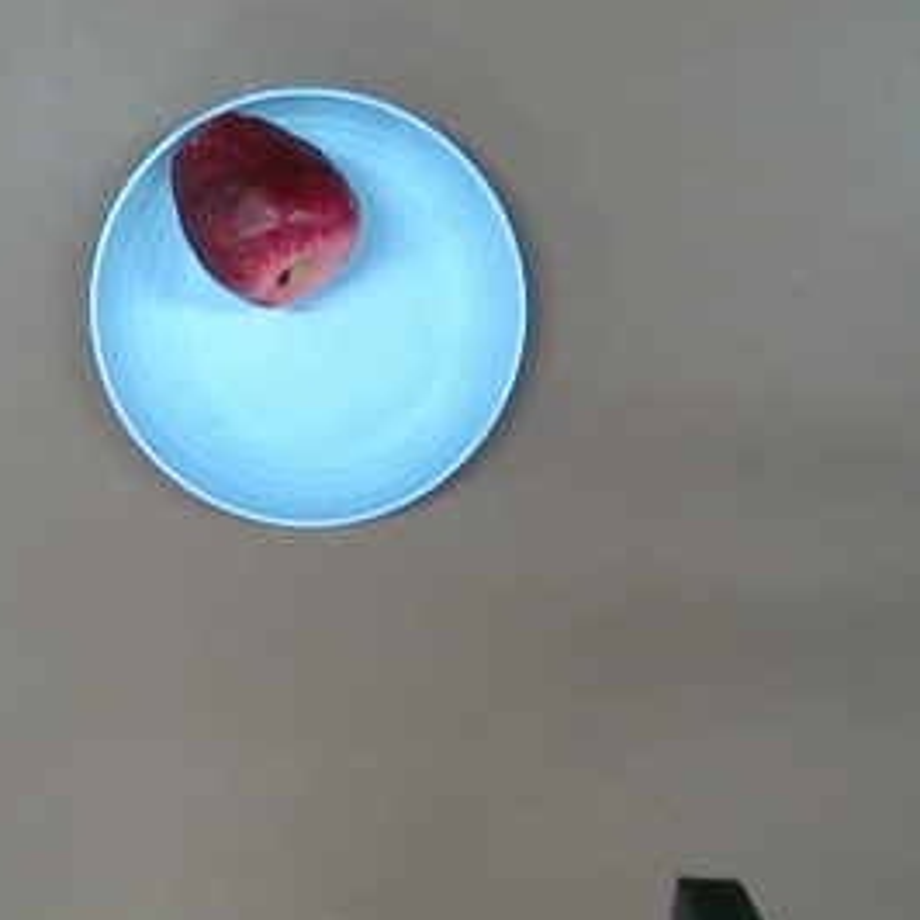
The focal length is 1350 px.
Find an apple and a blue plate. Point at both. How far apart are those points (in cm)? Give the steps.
Apple: pixel (268, 212), depth: about 54.2 cm
Blue plate: pixel (368, 371), depth: about 62.7 cm
Offset in the image plane: about 7.2 cm
Depth offset = 62.7 - 54.2 = 8.5 cm
Distance = sqrt(offset in the image plane^2 + depth offset^2) = sqrt(7.2^2 + 8.5^2) = 11.1 cm
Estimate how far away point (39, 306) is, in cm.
63.2
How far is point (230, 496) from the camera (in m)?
0.63
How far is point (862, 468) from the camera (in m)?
0.64
